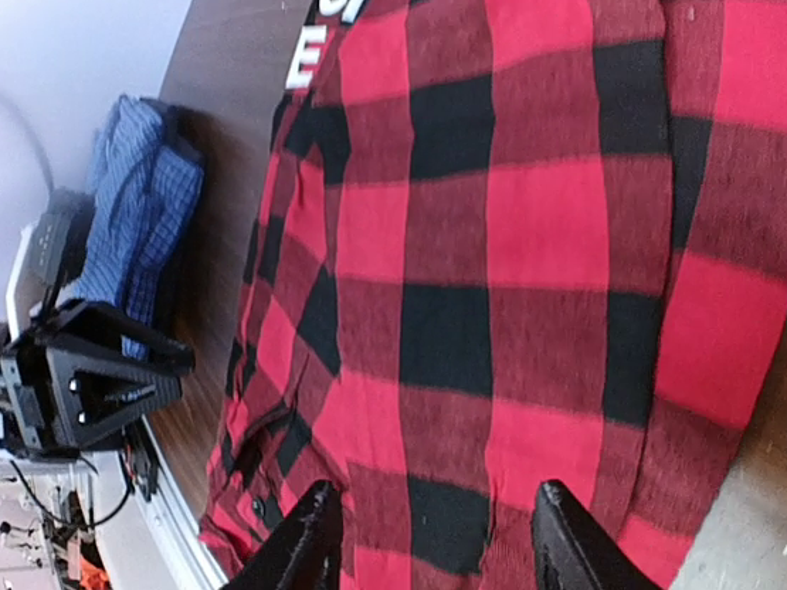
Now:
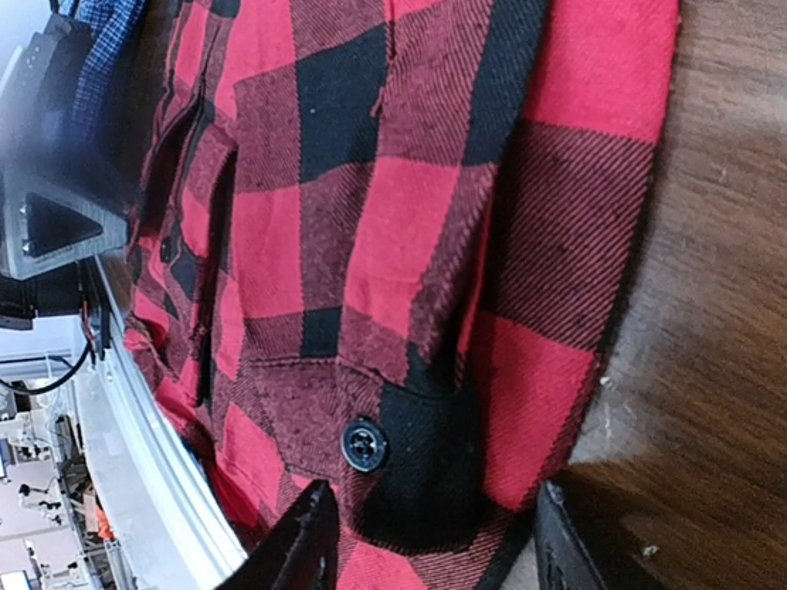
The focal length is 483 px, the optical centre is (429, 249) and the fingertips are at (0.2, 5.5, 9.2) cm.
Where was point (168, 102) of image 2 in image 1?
[249, 372]
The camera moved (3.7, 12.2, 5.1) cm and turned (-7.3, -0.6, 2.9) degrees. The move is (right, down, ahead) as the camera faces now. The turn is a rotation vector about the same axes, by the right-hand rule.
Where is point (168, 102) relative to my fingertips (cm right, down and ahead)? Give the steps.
Match in image 1: (249, 372)
Lens distortion: too large to triangulate
Estimated depth: about 21.6 cm
Right of the camera: about -13.5 cm
Down from the camera: about -7.6 cm
Offset = (right, down, depth) - fingertips = (-13.5, -7.6, 21.6) - (0.2, 5.5, 9.2) = (-13.7, -13.1, 12.4) cm
Between the fingers? no
